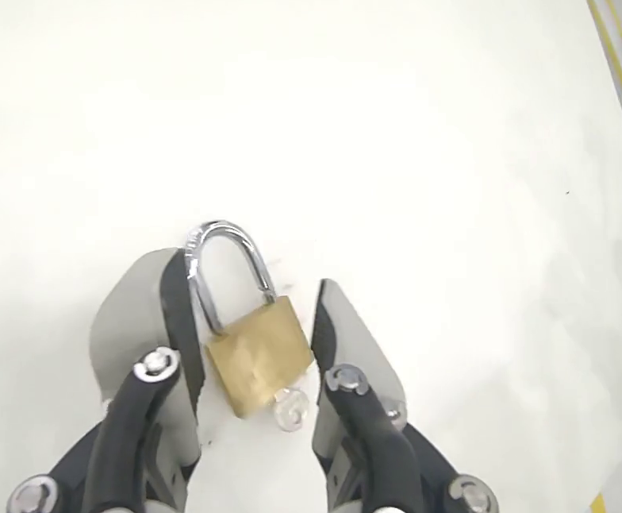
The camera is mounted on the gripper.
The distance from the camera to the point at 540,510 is 28 centimetres.
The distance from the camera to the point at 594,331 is 35 centimetres.
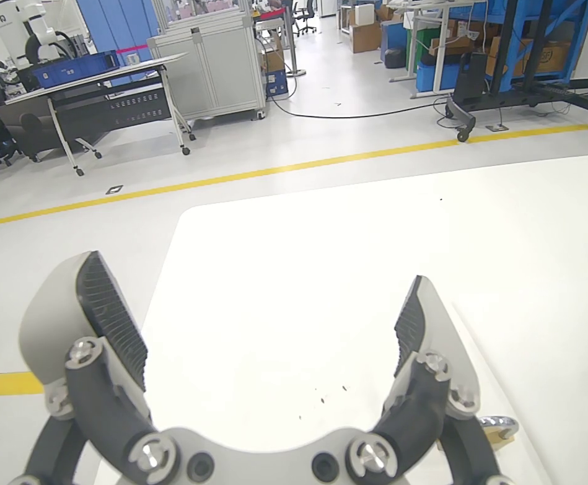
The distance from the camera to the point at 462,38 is 276 centimetres.
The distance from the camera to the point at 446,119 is 261 centimetres.
